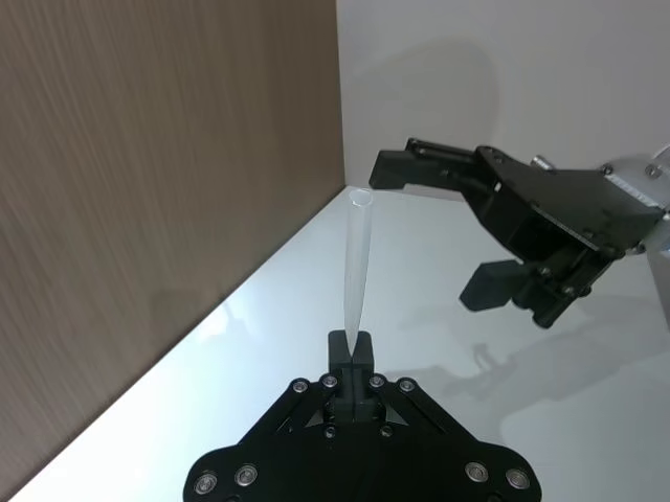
The straw seen at (x=355, y=263) lies at roughly 6 inches from the camera.
The spot at pixel (x=379, y=127) is at a depth of 28 inches.
From the look of it, the spot at pixel (x=395, y=221) is 28 inches from the camera.
The spot at pixel (x=417, y=369) is at a depth of 17 inches.
